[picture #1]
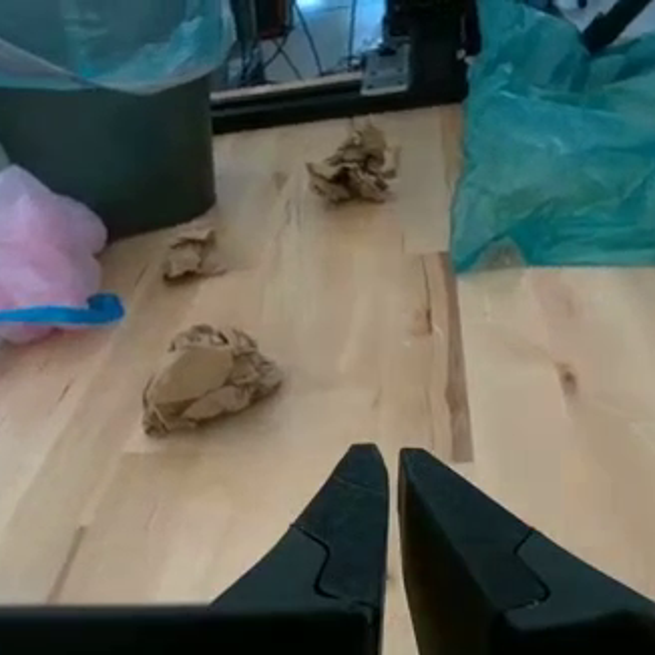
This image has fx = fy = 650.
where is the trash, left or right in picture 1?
left
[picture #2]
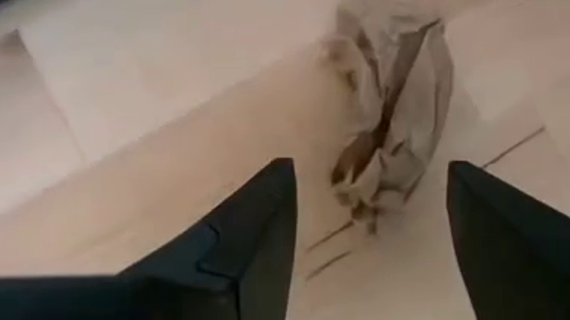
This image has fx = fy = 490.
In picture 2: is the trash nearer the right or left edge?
right
